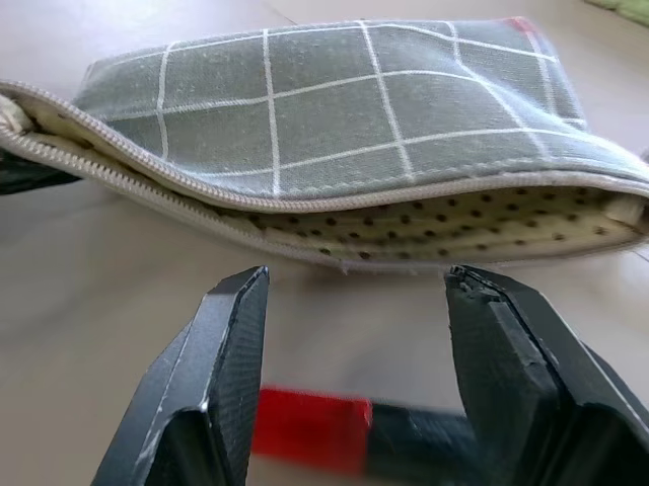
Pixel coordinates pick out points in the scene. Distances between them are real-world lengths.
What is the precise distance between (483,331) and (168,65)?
14.9 centimetres

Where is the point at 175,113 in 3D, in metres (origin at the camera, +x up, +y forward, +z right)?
(0.047, 0.146, -0.053)

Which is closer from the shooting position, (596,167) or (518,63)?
(596,167)

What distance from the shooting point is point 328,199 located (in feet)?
0.39

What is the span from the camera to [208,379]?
0.06 metres

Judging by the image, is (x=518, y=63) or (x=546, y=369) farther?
(x=518, y=63)

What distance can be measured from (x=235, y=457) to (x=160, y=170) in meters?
0.08

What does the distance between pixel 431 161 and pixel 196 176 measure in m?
0.07

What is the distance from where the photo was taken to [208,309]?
76 mm

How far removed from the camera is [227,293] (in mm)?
86

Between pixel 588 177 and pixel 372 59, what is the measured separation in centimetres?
8.5

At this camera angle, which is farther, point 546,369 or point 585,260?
point 585,260

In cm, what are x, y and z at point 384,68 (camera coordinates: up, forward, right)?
(6.5, 14.8, 2.4)

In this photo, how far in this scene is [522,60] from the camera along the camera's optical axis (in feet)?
0.54

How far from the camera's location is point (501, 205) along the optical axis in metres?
0.13

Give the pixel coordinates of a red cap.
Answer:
[345, 431]

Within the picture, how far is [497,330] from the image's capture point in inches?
2.77

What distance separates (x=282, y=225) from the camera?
5.29 inches
